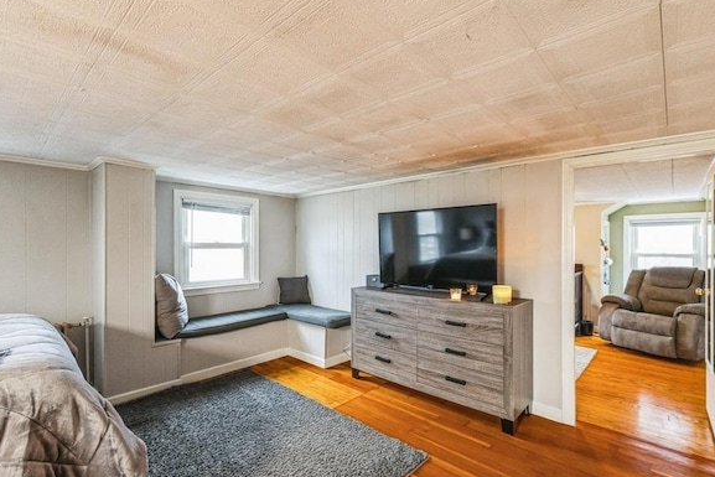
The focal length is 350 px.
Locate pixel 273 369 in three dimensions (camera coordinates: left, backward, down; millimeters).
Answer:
(932, -3926, 1469)

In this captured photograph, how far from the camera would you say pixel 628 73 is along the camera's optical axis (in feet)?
4.84

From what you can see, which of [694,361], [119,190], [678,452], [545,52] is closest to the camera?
[545,52]

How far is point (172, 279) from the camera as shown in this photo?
11.8 ft

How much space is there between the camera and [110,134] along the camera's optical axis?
95.7 inches

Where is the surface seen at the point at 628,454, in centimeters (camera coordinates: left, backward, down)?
(-183, -227, 145)

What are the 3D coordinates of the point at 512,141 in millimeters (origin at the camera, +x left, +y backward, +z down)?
(-1099, -2476, -680)

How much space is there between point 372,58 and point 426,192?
2337 millimetres

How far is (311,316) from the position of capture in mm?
4105

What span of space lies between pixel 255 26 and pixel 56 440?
1802 mm

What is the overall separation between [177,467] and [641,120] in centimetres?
346

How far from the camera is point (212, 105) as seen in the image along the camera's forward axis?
1937 millimetres

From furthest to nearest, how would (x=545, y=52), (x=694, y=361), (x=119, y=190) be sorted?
1. (x=694, y=361)
2. (x=119, y=190)
3. (x=545, y=52)

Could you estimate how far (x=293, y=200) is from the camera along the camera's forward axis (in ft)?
16.7

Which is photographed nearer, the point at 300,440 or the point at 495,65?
the point at 495,65

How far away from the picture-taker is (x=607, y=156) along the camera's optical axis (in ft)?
8.41

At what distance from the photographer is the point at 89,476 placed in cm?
149

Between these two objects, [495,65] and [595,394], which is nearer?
[495,65]

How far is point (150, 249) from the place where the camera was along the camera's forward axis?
3329mm

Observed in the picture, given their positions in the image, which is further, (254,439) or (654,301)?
(654,301)

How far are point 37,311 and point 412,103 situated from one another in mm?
3575

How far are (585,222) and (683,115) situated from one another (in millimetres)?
4268

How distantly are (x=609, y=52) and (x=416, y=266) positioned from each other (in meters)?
2.38
